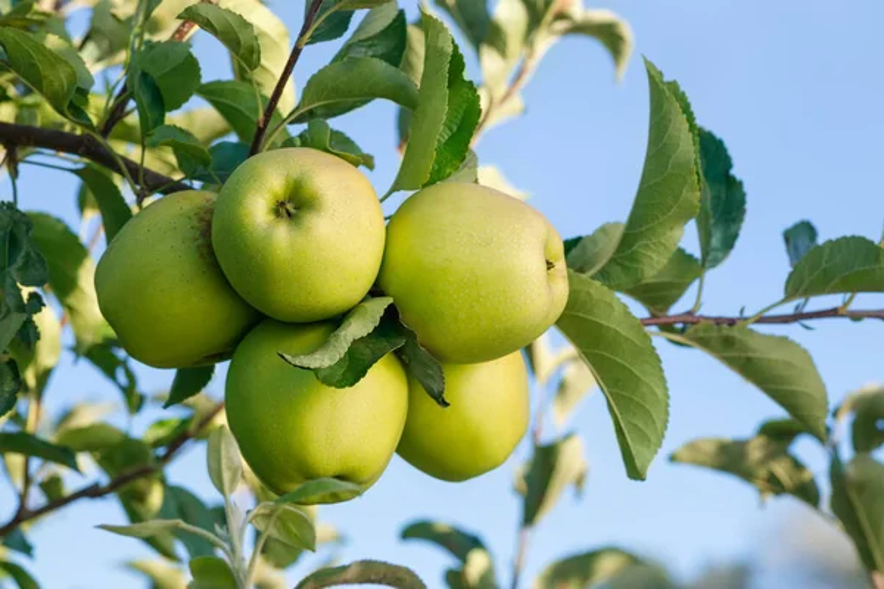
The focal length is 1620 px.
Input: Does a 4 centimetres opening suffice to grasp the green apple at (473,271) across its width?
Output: nope
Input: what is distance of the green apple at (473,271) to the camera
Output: 63.3 centimetres
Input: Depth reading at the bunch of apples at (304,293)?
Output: 62.1 centimetres
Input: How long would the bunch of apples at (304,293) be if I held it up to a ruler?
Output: 17.4 centimetres
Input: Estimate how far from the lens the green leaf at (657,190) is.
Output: 71.9 centimetres
